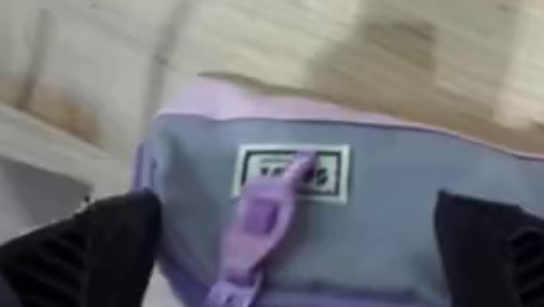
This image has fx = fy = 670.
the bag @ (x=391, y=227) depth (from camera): 0.210 meters
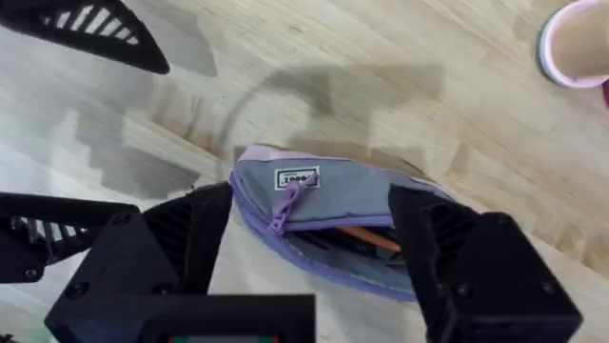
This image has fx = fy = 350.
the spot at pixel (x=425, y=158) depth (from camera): 0.352 meters
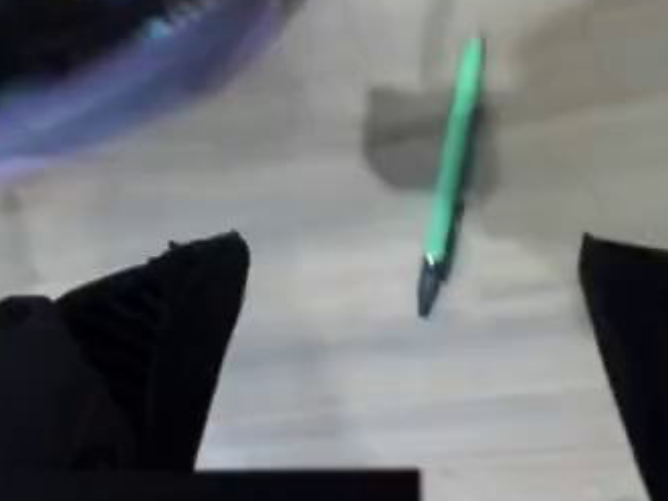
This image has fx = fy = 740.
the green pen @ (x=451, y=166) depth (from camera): 0.352 meters
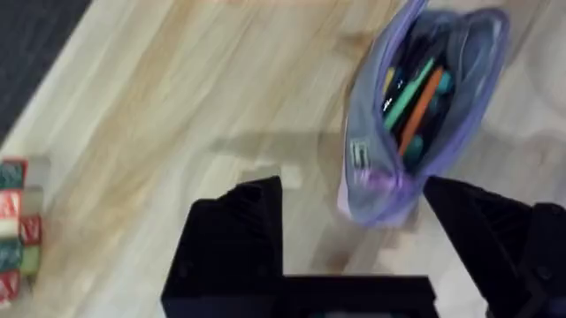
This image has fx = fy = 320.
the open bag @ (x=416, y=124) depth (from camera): 0.309 meters
